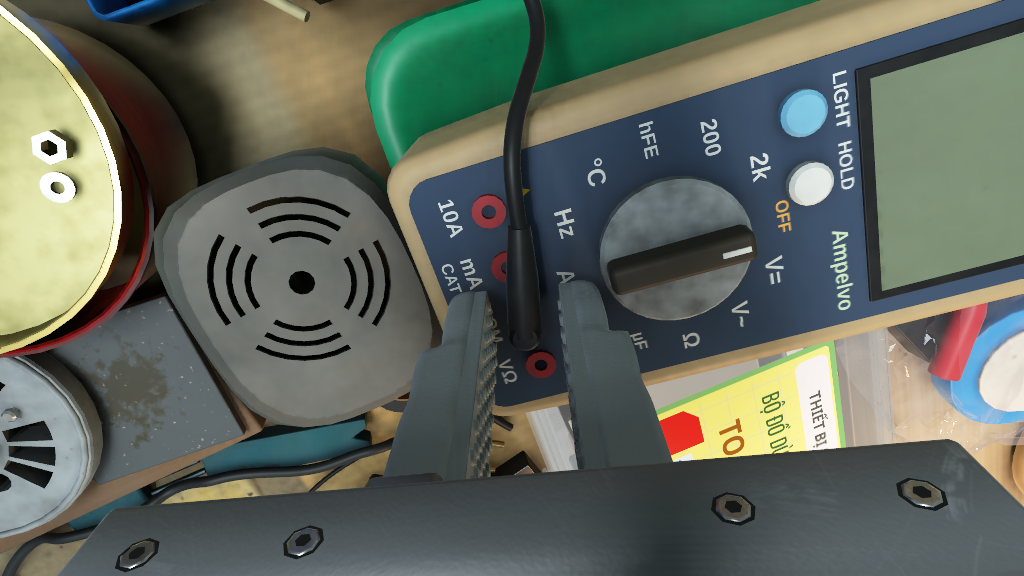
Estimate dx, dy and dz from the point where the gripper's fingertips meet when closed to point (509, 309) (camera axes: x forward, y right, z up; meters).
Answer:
(-0.011, -0.005, 0.003)

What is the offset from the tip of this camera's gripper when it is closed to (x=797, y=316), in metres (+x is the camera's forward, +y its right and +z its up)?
(0.003, 0.077, 0.000)

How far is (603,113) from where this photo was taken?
145 millimetres

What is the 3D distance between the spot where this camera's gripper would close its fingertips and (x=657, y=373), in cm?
4.5

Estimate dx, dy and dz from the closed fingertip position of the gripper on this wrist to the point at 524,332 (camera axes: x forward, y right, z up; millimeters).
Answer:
(-10, -1, -3)

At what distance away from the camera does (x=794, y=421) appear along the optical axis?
0.892 ft

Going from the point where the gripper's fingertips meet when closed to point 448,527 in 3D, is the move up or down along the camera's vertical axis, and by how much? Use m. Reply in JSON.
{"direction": "down", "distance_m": 0.020}

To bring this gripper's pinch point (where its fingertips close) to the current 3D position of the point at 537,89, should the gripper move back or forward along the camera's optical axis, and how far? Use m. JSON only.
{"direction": "forward", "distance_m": 0.029}

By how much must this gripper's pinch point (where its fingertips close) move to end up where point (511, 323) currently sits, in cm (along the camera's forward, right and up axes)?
(-0.9, -0.4, -0.1)

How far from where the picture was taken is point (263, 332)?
0.194 meters

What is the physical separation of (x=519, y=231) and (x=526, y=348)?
0.033 meters

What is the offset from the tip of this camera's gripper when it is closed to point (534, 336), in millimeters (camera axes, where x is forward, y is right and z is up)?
(-9, 2, -4)

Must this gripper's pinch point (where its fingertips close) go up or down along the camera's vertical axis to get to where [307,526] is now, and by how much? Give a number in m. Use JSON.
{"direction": "down", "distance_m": 0.021}

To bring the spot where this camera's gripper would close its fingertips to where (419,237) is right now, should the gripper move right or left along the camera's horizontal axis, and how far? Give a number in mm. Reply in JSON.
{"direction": "left", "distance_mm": 29}

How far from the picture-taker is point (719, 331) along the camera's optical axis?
16.9 centimetres

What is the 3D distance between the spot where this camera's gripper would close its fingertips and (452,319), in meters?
0.026

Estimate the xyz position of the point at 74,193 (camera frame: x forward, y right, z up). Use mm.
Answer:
(214, -160, 34)

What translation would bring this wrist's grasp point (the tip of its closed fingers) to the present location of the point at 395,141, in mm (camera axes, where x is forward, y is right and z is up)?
(24, -41, 55)
